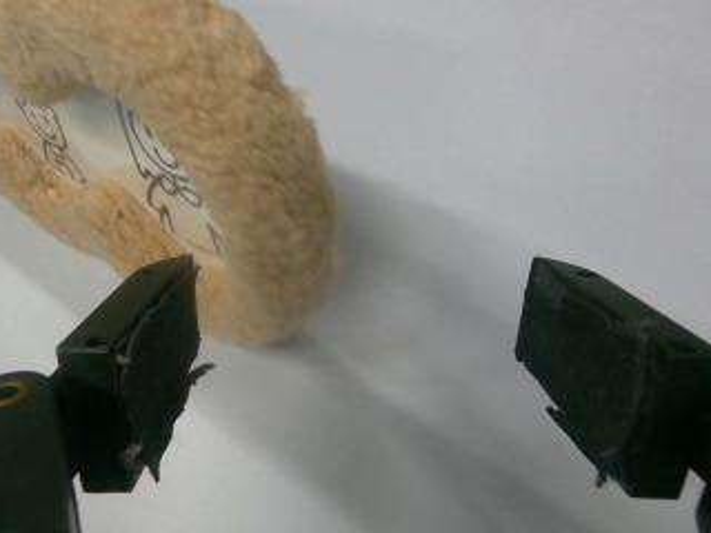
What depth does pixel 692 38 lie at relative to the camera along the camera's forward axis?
25.4cm

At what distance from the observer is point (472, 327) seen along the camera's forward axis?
187 mm

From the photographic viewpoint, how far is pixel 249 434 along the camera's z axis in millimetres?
175

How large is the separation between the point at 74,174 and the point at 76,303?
59 mm

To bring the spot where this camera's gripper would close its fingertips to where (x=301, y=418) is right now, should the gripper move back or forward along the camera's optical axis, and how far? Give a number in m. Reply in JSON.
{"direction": "forward", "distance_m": 0.063}

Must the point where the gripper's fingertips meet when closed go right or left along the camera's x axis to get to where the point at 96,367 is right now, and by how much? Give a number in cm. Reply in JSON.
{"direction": "left", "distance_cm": 3.4}

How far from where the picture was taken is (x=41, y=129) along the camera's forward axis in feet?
0.662

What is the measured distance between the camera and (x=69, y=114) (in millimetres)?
177

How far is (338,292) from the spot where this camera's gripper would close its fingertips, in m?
0.088

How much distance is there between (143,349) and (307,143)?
0.066 metres

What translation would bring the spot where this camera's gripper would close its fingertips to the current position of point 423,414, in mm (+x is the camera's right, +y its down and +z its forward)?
(25, 46, 60)

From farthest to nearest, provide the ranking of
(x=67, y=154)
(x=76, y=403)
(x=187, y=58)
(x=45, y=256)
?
(x=45, y=256), (x=67, y=154), (x=187, y=58), (x=76, y=403)

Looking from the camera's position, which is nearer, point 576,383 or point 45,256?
point 576,383

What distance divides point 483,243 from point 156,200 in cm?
13.2

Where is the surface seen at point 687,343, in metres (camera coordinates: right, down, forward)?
(0.046, 0.011, 0.071)

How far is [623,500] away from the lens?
0.506ft

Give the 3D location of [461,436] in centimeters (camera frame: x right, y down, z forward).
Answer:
(3.5, 5.8, 16.8)

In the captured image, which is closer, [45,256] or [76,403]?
[76,403]

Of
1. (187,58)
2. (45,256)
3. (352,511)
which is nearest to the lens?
(187,58)

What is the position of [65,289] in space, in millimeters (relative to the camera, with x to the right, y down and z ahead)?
(-138, 11, 217)

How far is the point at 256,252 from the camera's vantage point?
12.3 cm

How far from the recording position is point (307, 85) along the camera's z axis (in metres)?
0.271

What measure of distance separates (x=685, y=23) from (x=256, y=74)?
255 millimetres

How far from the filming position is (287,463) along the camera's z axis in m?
0.168

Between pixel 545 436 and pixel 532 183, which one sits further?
pixel 532 183

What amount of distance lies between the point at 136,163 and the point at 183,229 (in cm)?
3.0

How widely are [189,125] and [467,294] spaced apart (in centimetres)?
12.7
